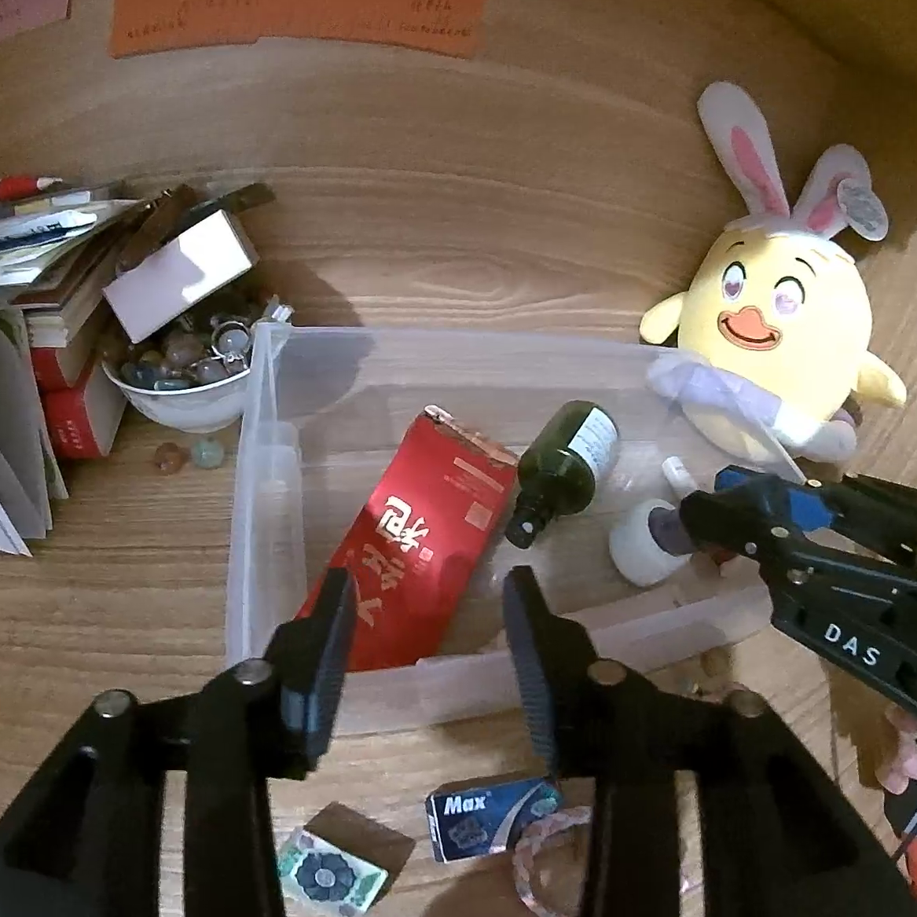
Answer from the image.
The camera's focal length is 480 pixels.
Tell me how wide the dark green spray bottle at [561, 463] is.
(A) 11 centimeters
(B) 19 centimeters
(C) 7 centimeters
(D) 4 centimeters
D
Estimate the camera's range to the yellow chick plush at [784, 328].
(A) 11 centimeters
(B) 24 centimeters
B
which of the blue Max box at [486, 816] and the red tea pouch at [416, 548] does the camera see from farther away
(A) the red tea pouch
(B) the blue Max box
A
